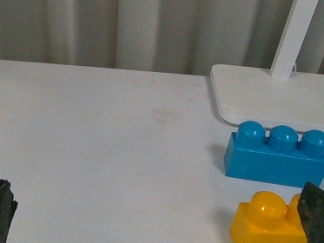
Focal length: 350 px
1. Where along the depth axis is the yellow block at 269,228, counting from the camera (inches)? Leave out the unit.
10.6
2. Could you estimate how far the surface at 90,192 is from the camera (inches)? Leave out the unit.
13.2
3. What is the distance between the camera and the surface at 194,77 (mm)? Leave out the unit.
595
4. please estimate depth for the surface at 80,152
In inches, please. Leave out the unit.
15.2
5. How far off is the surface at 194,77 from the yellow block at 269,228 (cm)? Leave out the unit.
36.0
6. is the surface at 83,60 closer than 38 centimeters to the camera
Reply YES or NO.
NO
